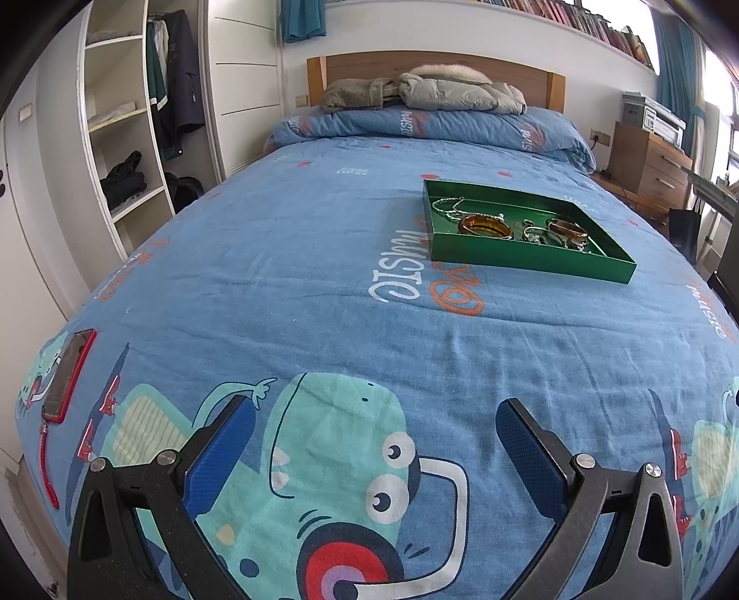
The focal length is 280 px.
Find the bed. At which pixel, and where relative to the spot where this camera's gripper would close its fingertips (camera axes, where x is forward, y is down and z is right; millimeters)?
[324,259], offset (189, -98, -58)

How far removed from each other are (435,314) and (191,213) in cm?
62.4

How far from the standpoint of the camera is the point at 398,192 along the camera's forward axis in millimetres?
485

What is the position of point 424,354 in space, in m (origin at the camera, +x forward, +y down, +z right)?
(0.219, 0.031, 0.038)

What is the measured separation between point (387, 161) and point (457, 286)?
56.5cm

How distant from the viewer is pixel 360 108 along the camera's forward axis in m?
1.030

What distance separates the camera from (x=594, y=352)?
202 millimetres

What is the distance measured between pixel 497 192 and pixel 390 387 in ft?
1.347

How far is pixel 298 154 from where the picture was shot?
869 millimetres

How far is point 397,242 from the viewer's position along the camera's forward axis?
33.9cm

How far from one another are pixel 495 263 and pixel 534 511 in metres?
0.252

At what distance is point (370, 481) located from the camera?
0.154 metres

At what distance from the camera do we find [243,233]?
15.81 inches

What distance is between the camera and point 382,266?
0.993 ft

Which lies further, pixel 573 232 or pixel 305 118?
pixel 305 118

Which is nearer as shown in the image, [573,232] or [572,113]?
[573,232]

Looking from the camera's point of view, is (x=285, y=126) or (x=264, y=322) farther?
(x=285, y=126)

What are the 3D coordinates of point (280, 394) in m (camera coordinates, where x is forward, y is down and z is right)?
(0.198, 0.059, -0.071)
